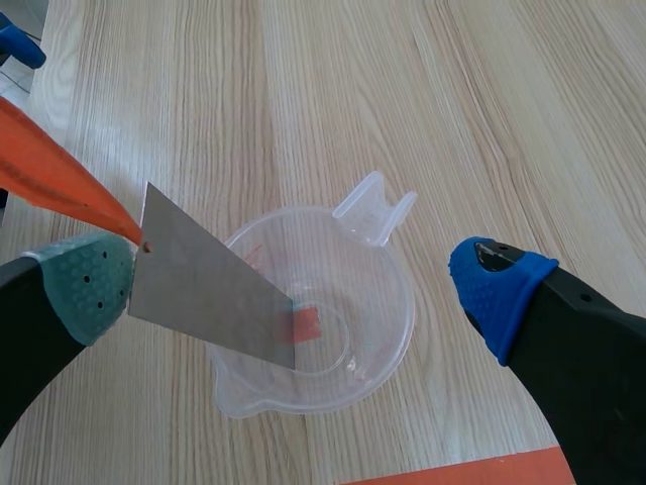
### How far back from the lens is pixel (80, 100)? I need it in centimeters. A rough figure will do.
It's roughly 33 cm from the lens.

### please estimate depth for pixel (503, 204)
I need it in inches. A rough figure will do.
Depth: 12 in.

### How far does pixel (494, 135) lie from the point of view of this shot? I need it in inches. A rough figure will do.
Estimated at 13 in.

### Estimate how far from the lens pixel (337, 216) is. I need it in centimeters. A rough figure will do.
Close to 29 cm.

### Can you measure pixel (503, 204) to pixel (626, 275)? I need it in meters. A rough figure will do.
Looks like 0.10 m.

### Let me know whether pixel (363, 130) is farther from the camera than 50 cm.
no

